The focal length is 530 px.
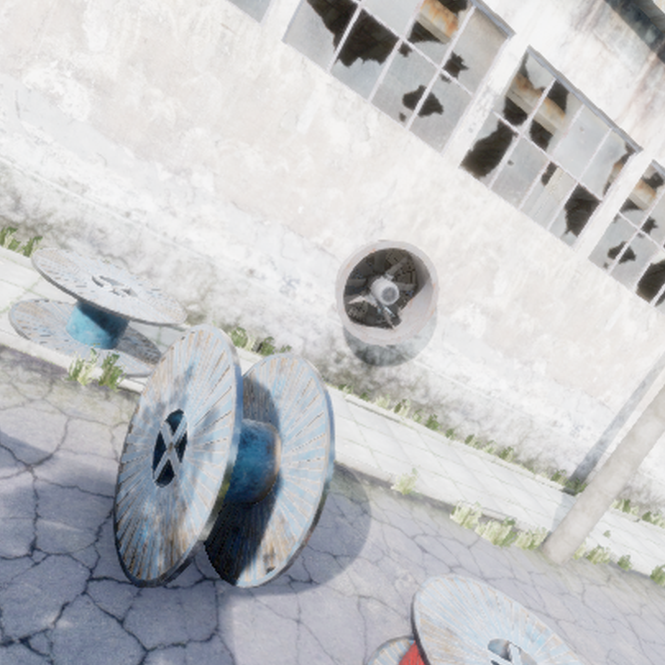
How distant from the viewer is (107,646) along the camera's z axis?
143 inches

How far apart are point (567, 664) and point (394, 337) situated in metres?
7.37

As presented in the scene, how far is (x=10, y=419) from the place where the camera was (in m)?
5.40

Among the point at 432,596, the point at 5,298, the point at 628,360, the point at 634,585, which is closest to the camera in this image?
the point at 432,596

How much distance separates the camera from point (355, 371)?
11986 millimetres

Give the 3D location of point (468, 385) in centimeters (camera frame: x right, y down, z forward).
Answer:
(342, 134, 1277)

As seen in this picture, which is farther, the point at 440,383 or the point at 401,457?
the point at 440,383

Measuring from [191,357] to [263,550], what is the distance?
1716 millimetres

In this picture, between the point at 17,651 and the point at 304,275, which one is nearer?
the point at 17,651

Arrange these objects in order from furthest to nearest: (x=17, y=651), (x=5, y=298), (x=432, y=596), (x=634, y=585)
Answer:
(x=634, y=585) → (x=5, y=298) → (x=432, y=596) → (x=17, y=651)

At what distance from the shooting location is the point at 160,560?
3.81 m

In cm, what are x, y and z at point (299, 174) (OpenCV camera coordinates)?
(-59, -298, 1035)

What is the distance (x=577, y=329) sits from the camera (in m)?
12.9

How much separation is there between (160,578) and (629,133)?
1264 cm

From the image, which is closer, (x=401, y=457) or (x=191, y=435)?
(x=191, y=435)

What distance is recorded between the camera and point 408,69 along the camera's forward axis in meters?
22.9

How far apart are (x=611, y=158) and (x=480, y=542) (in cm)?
1202

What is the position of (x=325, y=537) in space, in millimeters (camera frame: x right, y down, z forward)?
(-63, 2472, 6156)

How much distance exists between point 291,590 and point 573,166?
45.8ft

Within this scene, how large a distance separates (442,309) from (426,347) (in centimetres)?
96

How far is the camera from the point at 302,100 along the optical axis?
392 inches

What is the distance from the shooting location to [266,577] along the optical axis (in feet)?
13.5

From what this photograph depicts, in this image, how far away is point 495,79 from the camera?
10.5 metres
